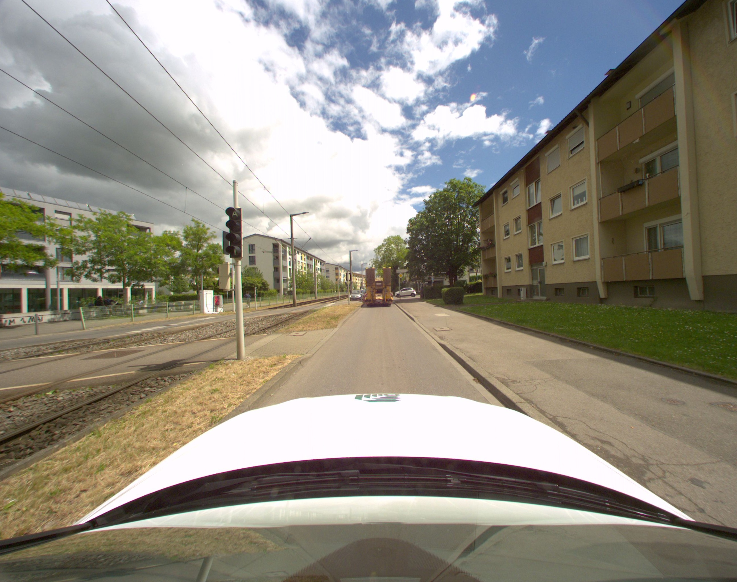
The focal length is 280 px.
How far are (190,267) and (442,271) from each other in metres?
29.7

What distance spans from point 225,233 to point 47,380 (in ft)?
13.6

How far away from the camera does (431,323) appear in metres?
11.5

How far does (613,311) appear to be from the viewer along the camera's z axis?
9252 mm

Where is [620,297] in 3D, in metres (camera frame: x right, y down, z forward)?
(10.85, 0.36, 12.11)

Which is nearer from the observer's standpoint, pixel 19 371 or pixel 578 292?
pixel 19 371

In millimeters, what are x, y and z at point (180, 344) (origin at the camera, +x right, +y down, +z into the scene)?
(-6020, 1692, 8580)

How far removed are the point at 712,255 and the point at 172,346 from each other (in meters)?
16.8

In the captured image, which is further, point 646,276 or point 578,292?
point 578,292

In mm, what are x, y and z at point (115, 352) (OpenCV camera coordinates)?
(-7183, 1740, 7655)

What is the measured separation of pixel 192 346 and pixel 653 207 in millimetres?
17423

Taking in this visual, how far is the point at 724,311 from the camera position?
25.5 feet

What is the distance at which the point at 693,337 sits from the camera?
539cm

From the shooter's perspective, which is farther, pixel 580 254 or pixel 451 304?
pixel 451 304

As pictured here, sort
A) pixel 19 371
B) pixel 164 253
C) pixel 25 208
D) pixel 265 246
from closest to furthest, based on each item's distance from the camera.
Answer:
pixel 19 371
pixel 25 208
pixel 164 253
pixel 265 246

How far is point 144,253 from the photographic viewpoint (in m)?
22.5

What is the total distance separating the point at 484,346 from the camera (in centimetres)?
642

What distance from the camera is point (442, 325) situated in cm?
1056

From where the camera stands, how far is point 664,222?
11022 mm

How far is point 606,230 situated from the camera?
1275 centimetres

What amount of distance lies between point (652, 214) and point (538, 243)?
6973 mm

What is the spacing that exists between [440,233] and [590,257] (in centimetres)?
2036

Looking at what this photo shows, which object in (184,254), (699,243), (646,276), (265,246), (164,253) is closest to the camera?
(699,243)
